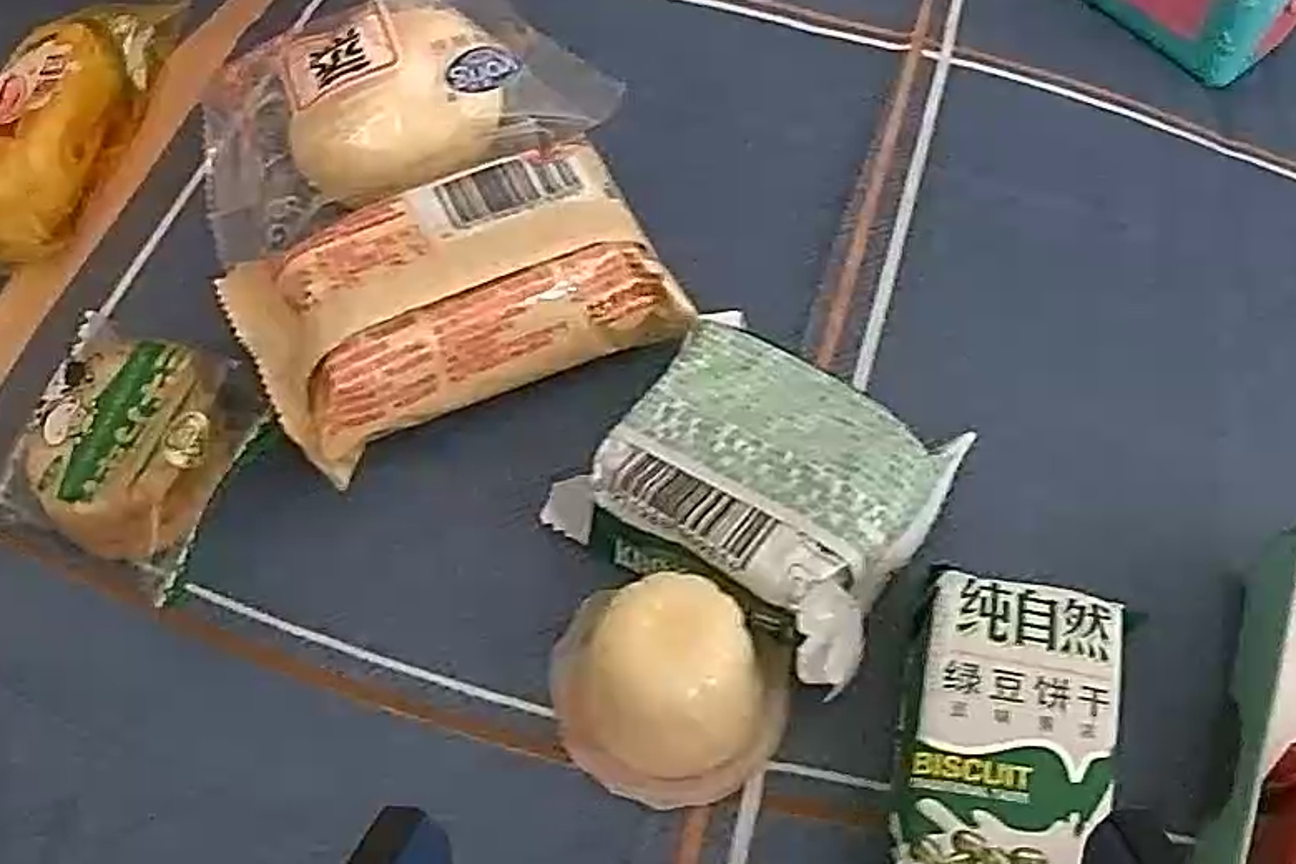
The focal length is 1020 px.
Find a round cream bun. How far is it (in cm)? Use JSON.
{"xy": [670, 688], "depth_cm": 17.7}
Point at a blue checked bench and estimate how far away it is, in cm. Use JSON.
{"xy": [1182, 281], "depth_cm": 26.9}
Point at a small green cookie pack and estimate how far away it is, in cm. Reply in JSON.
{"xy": [135, 456], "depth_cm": 19.5}
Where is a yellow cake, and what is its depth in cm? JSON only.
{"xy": [27, 148], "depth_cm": 21.1}
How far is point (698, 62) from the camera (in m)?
0.28
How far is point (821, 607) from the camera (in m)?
0.20
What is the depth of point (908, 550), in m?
0.21
